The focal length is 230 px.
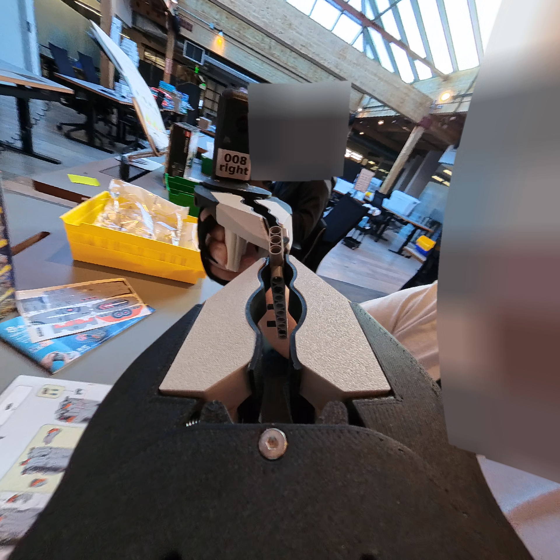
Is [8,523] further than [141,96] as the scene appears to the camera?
No

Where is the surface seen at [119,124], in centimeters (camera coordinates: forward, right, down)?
(395.6, -269.8, -261.0)

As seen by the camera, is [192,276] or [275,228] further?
[192,276]

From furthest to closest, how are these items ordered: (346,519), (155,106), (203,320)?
(155,106), (203,320), (346,519)

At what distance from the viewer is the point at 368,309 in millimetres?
432

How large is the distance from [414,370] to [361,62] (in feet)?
22.66

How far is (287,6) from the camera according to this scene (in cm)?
442.2

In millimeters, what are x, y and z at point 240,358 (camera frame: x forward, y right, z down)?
(73, -12, 24)

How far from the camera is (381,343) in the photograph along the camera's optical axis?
7.8 cm

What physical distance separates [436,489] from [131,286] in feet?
1.96

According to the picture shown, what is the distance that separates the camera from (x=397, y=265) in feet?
14.88

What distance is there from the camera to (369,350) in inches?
2.97

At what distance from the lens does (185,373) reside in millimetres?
69

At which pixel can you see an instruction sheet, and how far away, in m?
[45, 424], 0.282 m

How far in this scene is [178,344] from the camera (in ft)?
0.26

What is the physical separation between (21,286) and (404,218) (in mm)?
5566

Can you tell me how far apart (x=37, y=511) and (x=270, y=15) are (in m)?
6.73

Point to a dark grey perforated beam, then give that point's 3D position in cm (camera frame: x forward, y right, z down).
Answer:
[279, 306], at (13.7, 0.0, 1.5)

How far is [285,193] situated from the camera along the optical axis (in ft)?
3.86
